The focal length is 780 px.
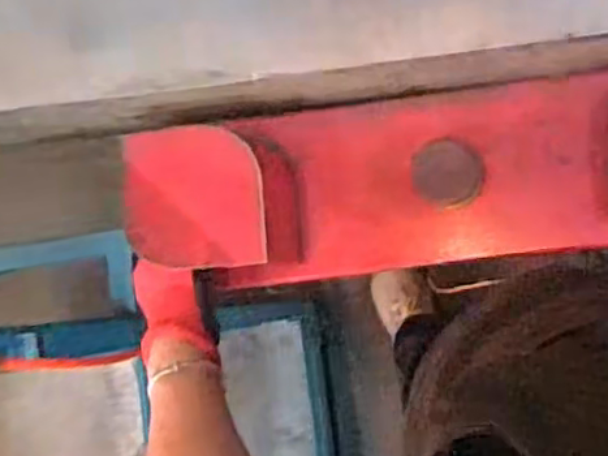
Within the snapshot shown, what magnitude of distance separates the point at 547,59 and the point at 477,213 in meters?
0.157

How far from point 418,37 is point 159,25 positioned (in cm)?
22.0

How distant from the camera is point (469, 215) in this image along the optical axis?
27.19 inches

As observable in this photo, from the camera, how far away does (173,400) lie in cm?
58.2

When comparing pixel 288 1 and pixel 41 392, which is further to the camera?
pixel 41 392

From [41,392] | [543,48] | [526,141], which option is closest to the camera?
[543,48]

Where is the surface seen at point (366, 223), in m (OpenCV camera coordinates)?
(0.060, -0.004, 0.717)

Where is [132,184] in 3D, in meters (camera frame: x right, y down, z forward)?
(-0.136, -0.037, 0.693)

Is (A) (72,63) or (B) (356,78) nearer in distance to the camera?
(B) (356,78)

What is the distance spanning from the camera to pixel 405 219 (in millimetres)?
707

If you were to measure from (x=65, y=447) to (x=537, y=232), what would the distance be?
591 mm

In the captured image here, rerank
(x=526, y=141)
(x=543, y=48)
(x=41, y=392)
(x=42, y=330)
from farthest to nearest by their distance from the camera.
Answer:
(x=41, y=392) → (x=42, y=330) → (x=526, y=141) → (x=543, y=48)

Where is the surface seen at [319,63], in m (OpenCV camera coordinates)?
(0.016, -0.133, 0.635)

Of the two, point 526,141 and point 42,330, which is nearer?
point 526,141

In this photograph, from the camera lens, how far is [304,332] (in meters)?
1.414

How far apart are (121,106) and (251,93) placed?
11.9 cm

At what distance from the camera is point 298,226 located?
0.732 m

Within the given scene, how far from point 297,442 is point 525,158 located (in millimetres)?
903

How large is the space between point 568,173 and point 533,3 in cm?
15.4

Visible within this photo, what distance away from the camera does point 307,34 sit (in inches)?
25.08

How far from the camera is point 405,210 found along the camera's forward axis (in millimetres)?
707

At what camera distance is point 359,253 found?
715mm

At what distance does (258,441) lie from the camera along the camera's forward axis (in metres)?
1.490
